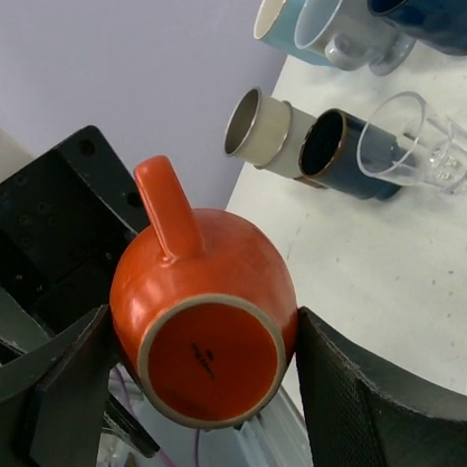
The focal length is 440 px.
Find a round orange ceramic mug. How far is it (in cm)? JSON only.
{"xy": [203, 301], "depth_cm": 10.4}
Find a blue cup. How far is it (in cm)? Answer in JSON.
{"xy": [457, 15], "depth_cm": 31.8}
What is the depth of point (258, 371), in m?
0.111
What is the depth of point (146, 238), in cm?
13.0
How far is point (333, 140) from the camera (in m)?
0.394
